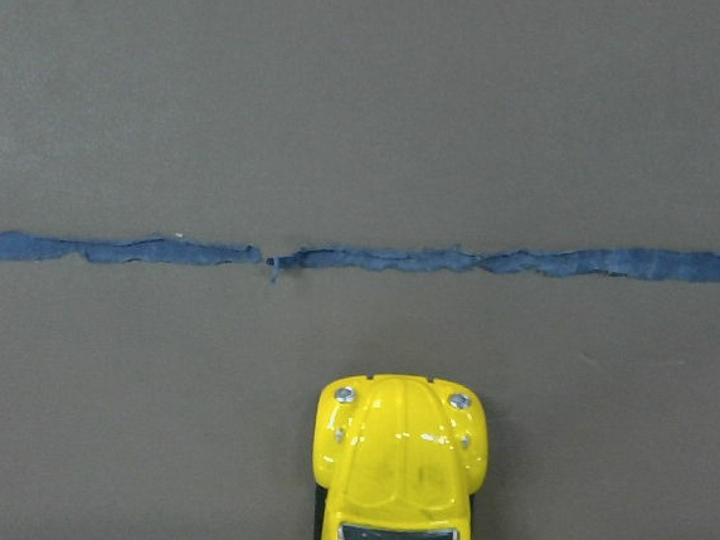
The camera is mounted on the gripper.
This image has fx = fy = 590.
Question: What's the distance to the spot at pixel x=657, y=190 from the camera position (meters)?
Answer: 0.177 m.

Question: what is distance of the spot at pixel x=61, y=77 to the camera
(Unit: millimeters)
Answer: 190 mm.

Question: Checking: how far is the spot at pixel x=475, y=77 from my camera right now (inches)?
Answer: 7.2 in.

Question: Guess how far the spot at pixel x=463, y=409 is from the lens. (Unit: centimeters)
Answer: 15.2 cm.

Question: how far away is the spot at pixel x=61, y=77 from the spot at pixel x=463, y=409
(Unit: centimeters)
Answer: 16.3 cm.

